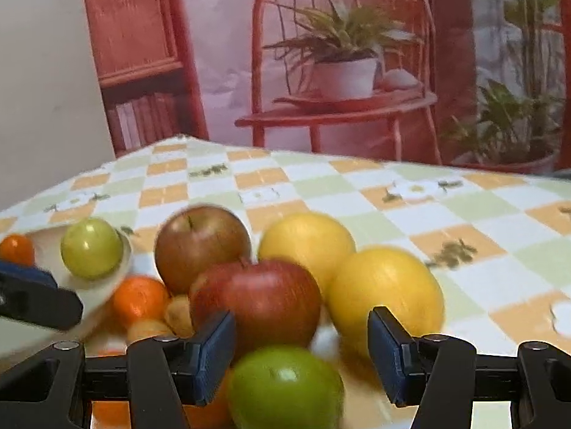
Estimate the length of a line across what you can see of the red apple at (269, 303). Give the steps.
Actual size ≈ 6.1 cm
Edges: (191, 317), (320, 295)
Size in pixels = √((320 − 191)² + (317 − 295)²) = 131 px
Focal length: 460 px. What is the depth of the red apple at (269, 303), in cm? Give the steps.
Depth = focal length × actual size / size in pixels = 460 × 6.1 / 131 = 21.4 cm
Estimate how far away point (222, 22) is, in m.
0.865
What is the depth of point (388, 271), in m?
0.211
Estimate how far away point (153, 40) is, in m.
0.849
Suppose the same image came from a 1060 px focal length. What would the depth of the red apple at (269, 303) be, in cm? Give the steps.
Depth = focal length × actual size / size in pixels = 1060 × 6.1 / 131 = 49.4 cm
